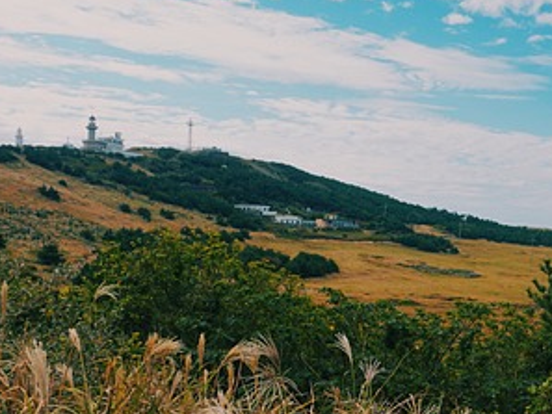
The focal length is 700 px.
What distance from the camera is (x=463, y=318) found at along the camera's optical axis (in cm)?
1080

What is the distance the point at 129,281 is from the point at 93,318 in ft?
6.43

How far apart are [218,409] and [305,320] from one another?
7.57 m

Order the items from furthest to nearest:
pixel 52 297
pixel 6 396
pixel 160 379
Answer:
pixel 52 297, pixel 160 379, pixel 6 396

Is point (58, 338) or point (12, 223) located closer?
point (58, 338)

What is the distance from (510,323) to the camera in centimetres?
1205

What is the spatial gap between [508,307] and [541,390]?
261cm

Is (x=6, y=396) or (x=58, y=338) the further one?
(x=58, y=338)

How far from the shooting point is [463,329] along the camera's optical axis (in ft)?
35.3

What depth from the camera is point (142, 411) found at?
206 inches

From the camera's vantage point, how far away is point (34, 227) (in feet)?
236

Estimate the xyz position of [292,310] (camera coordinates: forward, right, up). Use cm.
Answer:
(1139, 29, -169)

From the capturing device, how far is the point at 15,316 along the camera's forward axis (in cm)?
933

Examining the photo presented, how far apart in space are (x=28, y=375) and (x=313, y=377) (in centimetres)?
546

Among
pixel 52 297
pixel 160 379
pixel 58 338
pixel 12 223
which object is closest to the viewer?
pixel 160 379

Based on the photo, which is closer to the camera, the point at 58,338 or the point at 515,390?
the point at 58,338

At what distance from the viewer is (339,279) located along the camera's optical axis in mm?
62656

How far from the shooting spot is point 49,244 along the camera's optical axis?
197ft

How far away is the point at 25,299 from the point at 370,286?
4989 centimetres

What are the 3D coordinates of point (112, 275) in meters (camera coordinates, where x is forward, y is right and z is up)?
(12.26, -2.65, -1.15)

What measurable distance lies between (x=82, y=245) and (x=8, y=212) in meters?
14.9

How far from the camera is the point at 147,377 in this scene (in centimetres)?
537

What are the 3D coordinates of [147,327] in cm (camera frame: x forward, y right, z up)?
(1201, -205, -200)
